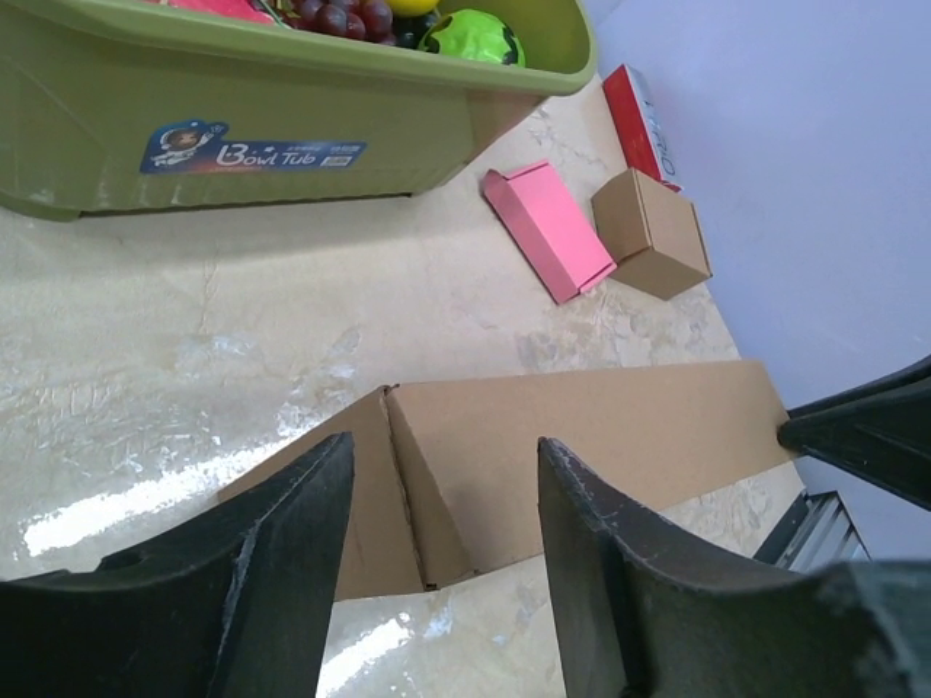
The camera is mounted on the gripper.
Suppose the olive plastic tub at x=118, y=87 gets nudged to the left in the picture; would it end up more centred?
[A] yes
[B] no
[B] no
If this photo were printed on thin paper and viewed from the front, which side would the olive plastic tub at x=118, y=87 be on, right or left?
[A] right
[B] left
[B] left
